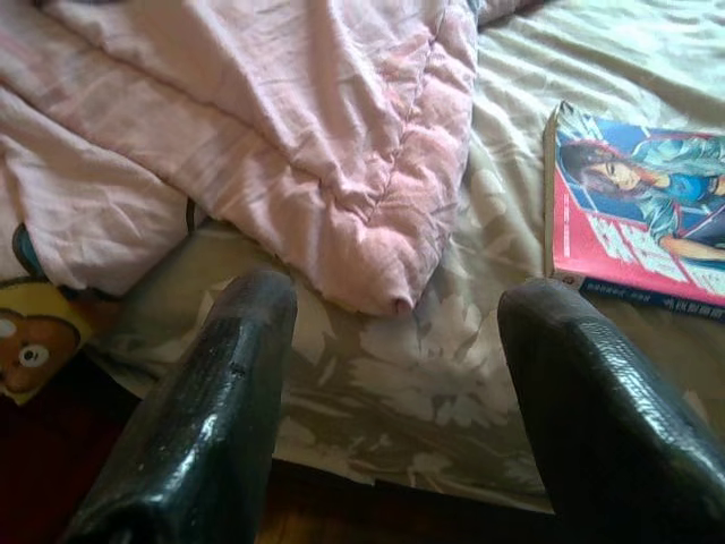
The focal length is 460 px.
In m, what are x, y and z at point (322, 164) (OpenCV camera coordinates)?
(-0.025, -0.065, 0.268)

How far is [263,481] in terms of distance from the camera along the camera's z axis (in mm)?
77

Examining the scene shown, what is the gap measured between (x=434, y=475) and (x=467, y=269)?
0.741ft

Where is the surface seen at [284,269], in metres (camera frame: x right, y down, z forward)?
(-0.048, -0.004, 0.273)

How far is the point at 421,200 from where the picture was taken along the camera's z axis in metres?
0.262

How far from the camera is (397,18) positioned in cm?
34.4

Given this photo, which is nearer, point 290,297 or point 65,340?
point 290,297

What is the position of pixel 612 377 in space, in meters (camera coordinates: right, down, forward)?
(0.034, 0.014, 0.062)

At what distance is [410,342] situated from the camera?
0.271m

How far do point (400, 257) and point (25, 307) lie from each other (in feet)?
0.668

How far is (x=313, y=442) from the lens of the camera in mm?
406

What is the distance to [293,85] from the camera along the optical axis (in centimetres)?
29.3

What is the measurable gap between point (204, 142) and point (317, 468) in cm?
32.3

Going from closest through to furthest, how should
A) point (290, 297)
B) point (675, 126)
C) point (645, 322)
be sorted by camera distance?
point (290, 297)
point (645, 322)
point (675, 126)

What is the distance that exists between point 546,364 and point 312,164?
0.214 meters

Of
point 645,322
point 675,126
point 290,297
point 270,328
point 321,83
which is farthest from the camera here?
point 675,126

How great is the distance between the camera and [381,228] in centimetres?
25.6

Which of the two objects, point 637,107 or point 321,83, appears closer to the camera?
point 321,83

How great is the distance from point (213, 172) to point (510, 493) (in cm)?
33.8

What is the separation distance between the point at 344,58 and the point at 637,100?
0.812 feet

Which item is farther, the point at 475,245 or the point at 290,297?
the point at 475,245

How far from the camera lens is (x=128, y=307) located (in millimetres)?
287

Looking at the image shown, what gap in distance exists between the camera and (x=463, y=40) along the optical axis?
0.355m
